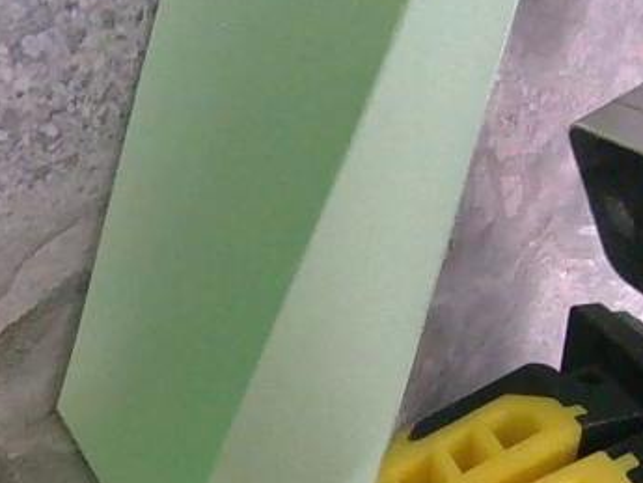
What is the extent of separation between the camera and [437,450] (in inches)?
6.45

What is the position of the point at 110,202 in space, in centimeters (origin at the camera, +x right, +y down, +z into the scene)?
(-2.8, -0.5, 9.6)

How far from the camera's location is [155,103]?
9.5cm

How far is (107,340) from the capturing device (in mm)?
94

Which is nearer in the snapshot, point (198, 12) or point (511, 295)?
point (198, 12)

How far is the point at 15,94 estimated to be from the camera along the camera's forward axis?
0.271ft

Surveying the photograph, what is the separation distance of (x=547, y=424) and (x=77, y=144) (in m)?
0.116

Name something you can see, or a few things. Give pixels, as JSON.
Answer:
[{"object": "paper", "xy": [291, 202]}]

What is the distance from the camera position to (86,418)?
9.4 centimetres

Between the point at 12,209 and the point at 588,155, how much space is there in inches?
4.46

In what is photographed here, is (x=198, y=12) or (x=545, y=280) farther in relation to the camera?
(x=545, y=280)

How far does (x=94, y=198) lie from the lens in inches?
3.69

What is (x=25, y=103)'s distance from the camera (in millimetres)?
84

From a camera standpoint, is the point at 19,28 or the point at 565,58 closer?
the point at 19,28

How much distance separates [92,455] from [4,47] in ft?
0.171

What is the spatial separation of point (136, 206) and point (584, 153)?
9.8 centimetres

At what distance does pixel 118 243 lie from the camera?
0.311ft

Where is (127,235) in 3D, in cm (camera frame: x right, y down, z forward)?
(-2.5, -0.1, 9.4)
